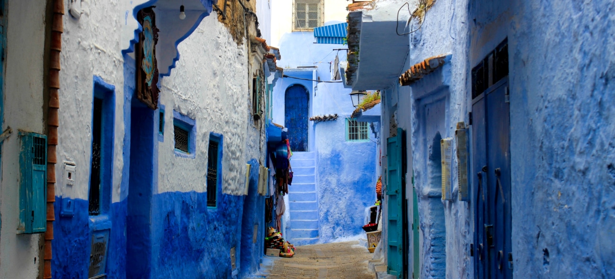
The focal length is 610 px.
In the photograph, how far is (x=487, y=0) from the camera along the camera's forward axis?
4898 millimetres

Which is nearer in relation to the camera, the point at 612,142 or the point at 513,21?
the point at 612,142

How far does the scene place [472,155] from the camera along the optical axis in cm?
555

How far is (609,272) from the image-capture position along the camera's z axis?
257 cm

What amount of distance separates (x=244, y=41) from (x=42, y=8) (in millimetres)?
8177

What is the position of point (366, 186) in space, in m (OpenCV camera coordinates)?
(2.34, 1.85, 24.06)

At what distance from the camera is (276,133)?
17.7 meters

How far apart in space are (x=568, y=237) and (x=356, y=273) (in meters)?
10.6

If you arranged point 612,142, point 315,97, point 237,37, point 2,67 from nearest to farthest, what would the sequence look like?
1. point 612,142
2. point 2,67
3. point 237,37
4. point 315,97

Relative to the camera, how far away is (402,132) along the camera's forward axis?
34.7ft

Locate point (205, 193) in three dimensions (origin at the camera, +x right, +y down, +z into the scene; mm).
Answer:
(-1648, 872, 9758)

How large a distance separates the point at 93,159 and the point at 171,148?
244cm

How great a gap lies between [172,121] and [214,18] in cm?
263

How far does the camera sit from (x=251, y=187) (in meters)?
14.1

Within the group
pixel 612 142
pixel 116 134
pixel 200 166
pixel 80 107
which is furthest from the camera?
pixel 200 166

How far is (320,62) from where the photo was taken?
26.8m

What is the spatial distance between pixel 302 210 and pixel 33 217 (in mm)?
20636

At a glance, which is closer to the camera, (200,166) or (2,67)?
(2,67)

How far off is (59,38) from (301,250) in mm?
15842

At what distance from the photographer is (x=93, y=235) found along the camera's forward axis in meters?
5.45

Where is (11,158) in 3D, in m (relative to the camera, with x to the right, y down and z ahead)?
(-1.87, 0.12, 3.82)

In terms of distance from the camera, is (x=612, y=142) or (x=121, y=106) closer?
(x=612, y=142)

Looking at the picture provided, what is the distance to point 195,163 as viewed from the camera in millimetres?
9234
